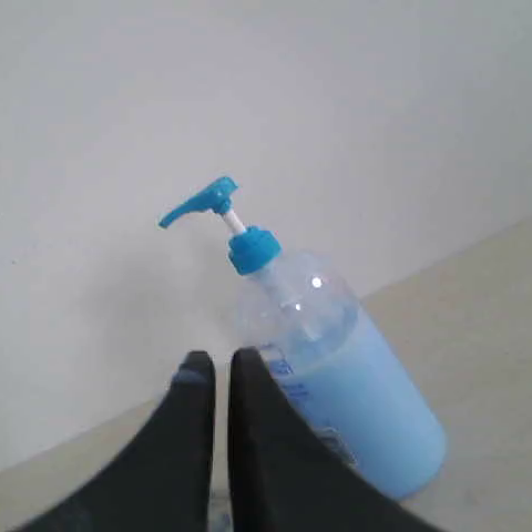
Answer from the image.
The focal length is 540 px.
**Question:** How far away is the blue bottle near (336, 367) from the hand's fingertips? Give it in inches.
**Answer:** 9.2 inches.

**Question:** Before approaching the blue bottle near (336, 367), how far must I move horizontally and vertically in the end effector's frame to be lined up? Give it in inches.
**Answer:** 2.9 inches to the right, 4.7 inches down.

